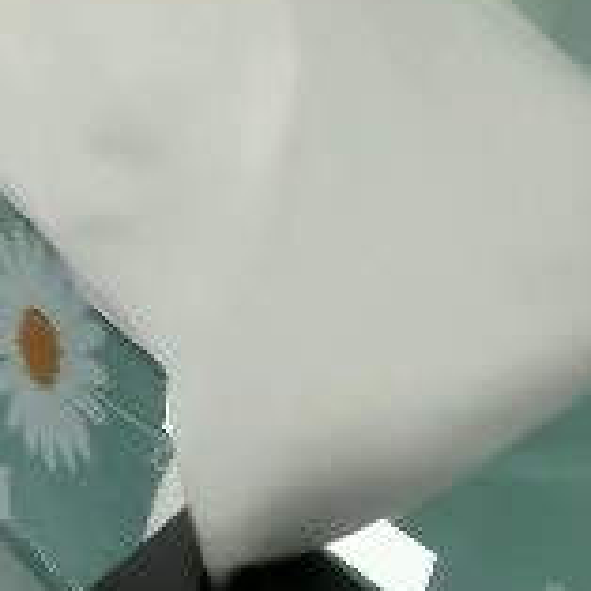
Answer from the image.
Depth of the surface at (562, 502) from the viewer?
236 millimeters.
Does the surface at (551, 461) appear deeper in the image than the surface at (39, 355)? Return a boolean.
False
Does the surface at (5, 351) fall at a range of less than 230 millimeters from the camera? Return a boolean.
False
Which is at less depth: the surface at (122, 363) or the surface at (400, 551)?
The surface at (400, 551).
How far off is the surface at (502, 585) from whoever took this picture?
253 millimeters.
